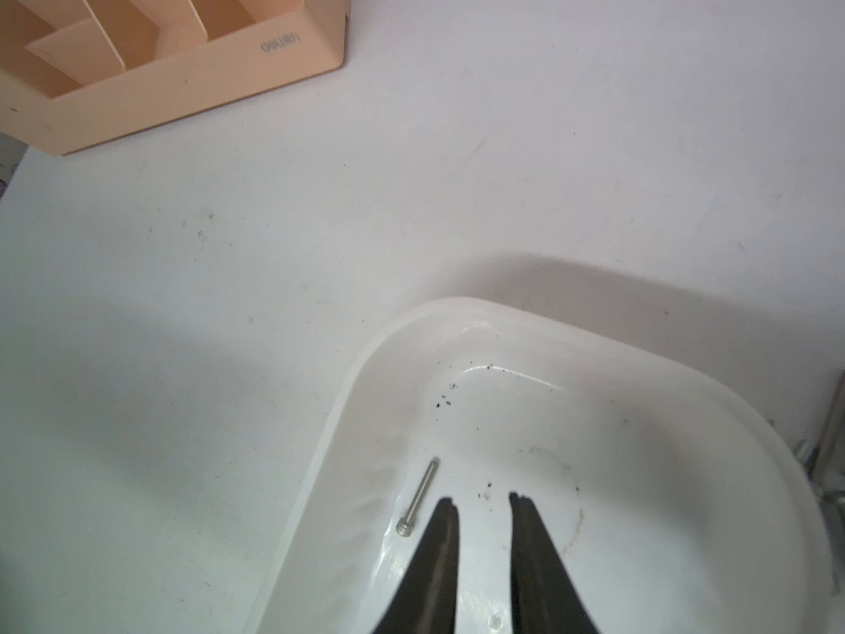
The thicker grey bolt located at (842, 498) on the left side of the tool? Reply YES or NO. NO
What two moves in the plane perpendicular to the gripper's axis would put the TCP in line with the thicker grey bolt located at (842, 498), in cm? 15.1 to the right and 4.0 down
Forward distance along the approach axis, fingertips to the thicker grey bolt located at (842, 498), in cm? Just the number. 3.8
